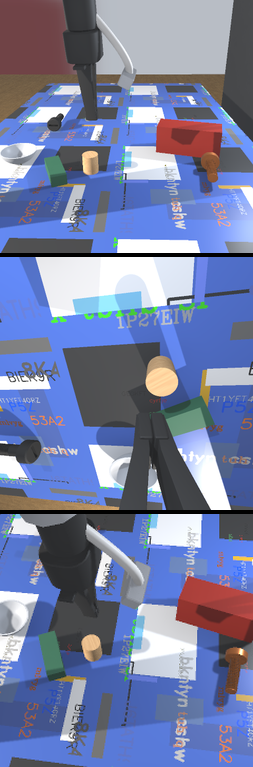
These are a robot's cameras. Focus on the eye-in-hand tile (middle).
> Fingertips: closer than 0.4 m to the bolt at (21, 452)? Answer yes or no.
yes
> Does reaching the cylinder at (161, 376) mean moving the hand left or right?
right
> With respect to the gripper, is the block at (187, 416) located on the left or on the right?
right
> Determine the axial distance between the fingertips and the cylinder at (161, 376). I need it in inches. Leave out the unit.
2.9
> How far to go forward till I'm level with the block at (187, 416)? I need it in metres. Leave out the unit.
0.085
